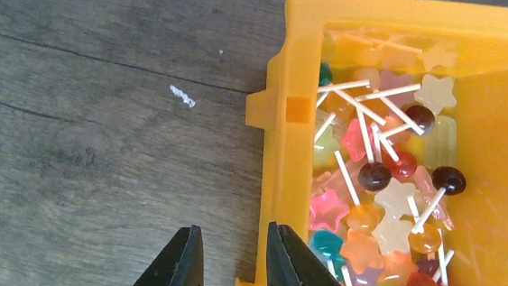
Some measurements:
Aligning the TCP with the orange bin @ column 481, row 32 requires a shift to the right.
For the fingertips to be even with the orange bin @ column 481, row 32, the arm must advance 4 centimeters.
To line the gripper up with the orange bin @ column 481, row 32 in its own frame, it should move 7 centimeters right and 5 centimeters up.
